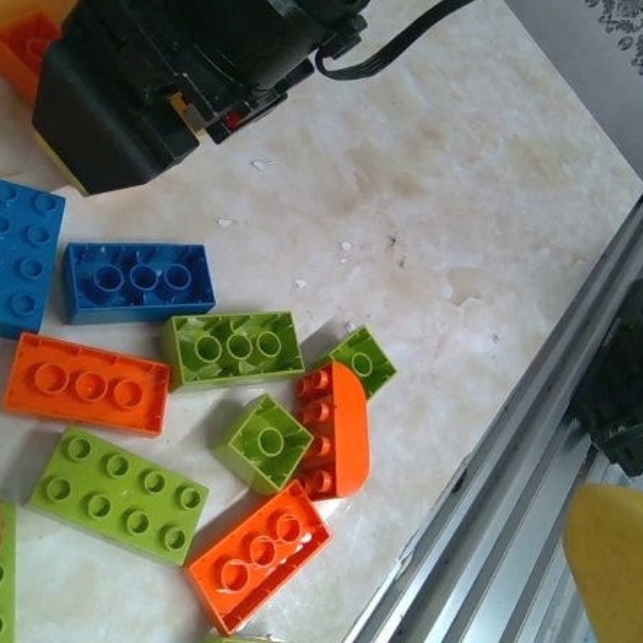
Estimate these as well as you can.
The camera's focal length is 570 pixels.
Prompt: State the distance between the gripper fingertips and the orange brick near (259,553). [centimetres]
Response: About 17.2 centimetres.

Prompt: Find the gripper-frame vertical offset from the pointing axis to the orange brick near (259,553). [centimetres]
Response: Down by 13.6 centimetres.

